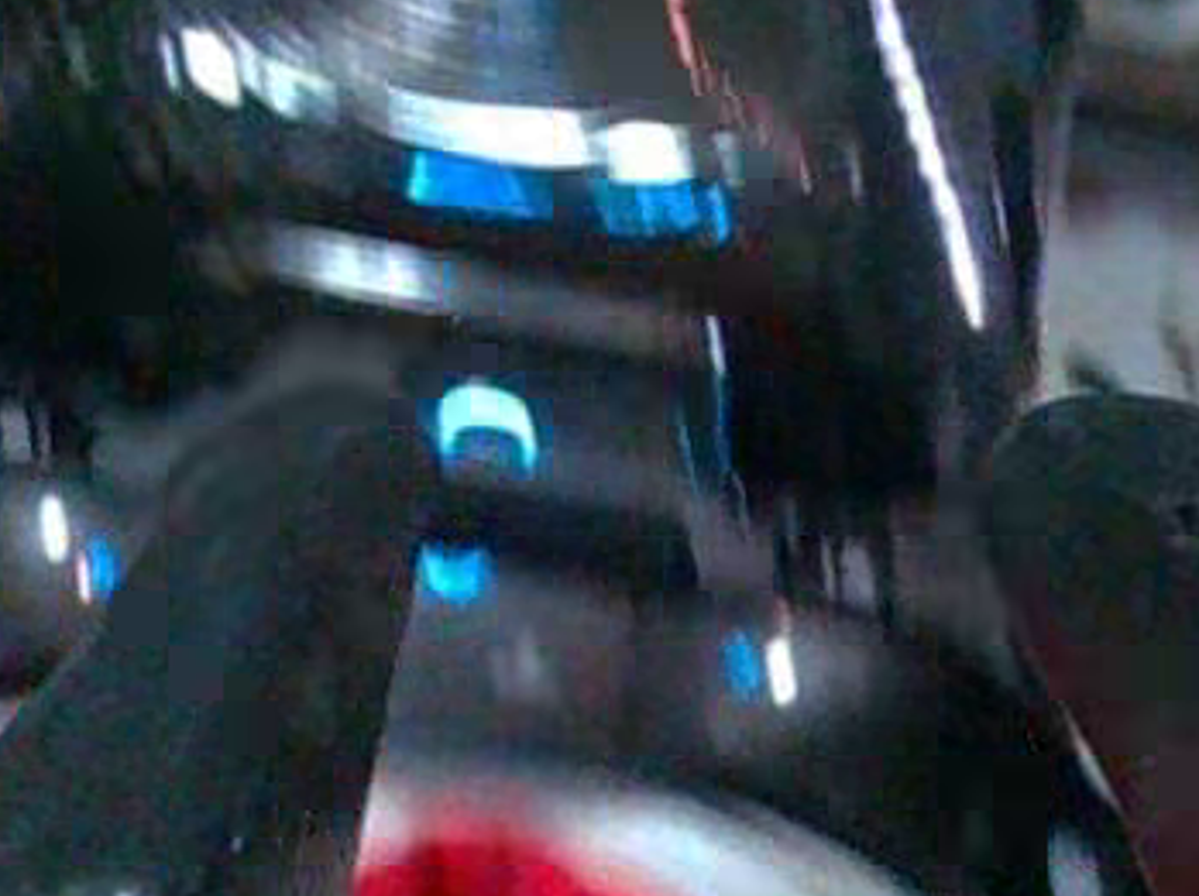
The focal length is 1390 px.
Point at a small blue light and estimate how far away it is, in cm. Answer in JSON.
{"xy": [444, 180], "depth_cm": 55.7}
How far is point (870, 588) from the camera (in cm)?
58.3
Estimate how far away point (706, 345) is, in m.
0.566
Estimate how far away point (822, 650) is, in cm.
55.9
